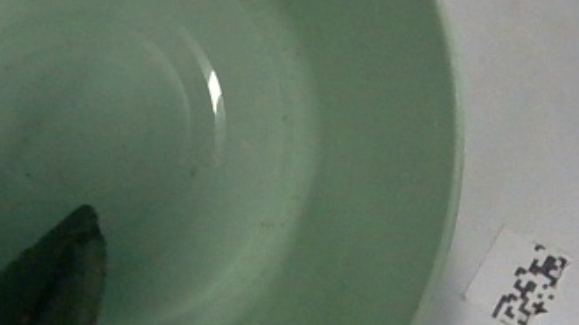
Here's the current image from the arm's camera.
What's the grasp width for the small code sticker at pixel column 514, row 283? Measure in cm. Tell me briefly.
Approximately 2 centimetres.
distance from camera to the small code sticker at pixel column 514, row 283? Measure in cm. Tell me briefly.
15 centimetres from the camera.
